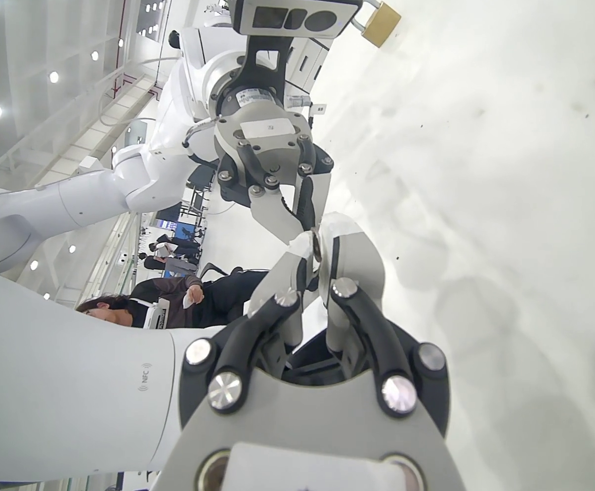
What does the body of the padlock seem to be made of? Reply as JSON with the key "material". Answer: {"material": "brass-coloured metal"}
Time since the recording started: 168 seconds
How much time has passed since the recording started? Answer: 168 seconds
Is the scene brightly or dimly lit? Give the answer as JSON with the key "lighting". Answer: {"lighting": "bright"}
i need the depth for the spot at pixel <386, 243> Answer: 240 mm
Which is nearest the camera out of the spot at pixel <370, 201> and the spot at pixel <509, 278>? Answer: the spot at pixel <509, 278>
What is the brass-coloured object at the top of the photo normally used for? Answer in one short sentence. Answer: It is a padlock, normally used to lock things shut.
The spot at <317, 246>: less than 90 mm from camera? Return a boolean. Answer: false
